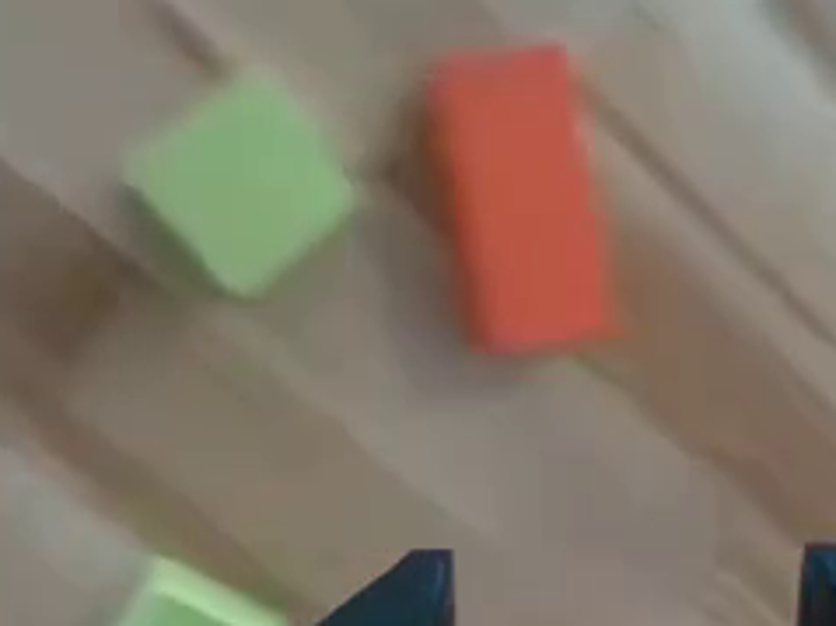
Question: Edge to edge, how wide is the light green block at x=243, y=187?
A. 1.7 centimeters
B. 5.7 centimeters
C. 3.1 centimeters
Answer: C

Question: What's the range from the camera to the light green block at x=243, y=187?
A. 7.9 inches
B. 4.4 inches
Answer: A

